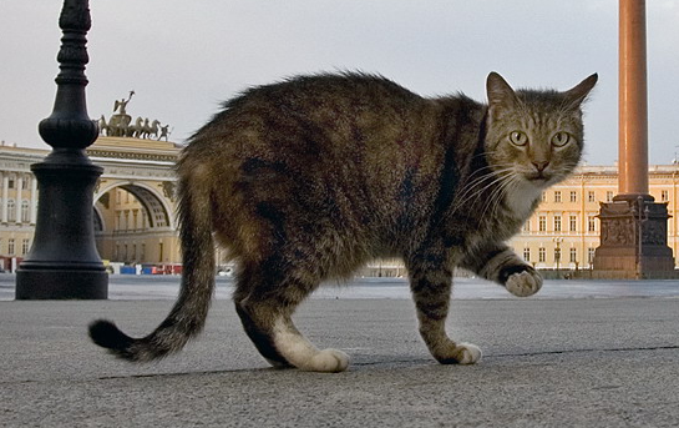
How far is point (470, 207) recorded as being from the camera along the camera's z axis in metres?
3.18

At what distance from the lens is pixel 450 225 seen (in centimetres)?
317

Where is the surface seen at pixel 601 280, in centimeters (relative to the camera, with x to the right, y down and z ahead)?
(752, 191, 3604)

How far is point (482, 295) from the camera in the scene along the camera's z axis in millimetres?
12772

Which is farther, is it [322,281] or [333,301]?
[333,301]

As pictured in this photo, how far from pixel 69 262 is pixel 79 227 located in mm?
284

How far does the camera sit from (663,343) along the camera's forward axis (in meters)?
4.15

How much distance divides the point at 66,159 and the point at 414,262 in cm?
676

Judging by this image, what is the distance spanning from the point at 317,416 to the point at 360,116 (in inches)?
46.1

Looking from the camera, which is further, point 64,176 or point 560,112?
point 64,176

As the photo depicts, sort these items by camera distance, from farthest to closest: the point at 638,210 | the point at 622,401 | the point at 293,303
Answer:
the point at 638,210 > the point at 293,303 > the point at 622,401

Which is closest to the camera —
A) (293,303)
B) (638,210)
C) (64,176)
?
(293,303)

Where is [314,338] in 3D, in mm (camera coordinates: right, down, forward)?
(-91, 461, 4720)

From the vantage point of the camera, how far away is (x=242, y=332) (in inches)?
195

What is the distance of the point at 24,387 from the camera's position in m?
2.77

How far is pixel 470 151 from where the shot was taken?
129 inches

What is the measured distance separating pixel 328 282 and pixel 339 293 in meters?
10.2

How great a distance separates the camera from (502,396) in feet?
7.99

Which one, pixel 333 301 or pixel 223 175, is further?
pixel 333 301

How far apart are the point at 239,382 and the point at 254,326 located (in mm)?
268

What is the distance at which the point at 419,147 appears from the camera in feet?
10.6

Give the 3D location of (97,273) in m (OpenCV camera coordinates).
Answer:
(-1.81, 0.45, 9.67)

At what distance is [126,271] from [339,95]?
69.2 metres
